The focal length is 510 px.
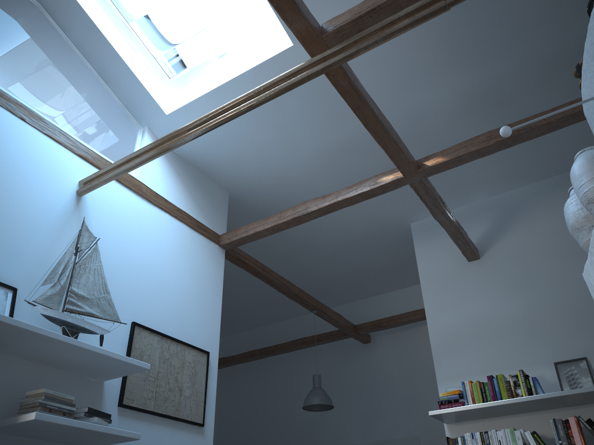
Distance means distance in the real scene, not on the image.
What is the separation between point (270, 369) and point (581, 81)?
7.54 metres

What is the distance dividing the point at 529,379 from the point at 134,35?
4742 mm

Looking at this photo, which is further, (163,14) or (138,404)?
(163,14)

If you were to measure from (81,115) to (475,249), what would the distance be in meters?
4.21

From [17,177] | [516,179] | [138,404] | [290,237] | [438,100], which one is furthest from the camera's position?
[290,237]

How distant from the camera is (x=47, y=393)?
2992 millimetres

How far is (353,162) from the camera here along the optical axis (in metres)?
5.45

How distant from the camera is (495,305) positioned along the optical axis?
543 cm

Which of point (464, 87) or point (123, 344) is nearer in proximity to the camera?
point (123, 344)

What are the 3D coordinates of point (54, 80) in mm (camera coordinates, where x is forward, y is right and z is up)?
(4266, -2013, 1181)

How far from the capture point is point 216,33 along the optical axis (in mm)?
7430

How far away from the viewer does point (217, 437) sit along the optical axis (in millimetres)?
8724

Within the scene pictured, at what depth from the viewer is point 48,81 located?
4.21m

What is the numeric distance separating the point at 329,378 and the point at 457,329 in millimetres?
3086

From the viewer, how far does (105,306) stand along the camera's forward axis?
365 cm

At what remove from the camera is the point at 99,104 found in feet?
15.2

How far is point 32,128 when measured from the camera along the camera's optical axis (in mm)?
3852

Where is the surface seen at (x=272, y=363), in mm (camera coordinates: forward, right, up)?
(8800, -422, -2406)

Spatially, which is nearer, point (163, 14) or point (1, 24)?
point (1, 24)

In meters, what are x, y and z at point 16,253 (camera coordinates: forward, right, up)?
(3.43, -1.87, -0.21)

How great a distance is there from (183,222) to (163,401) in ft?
5.57

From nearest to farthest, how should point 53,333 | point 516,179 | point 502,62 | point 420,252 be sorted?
point 53,333, point 502,62, point 516,179, point 420,252

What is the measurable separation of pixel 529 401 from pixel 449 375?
102 cm
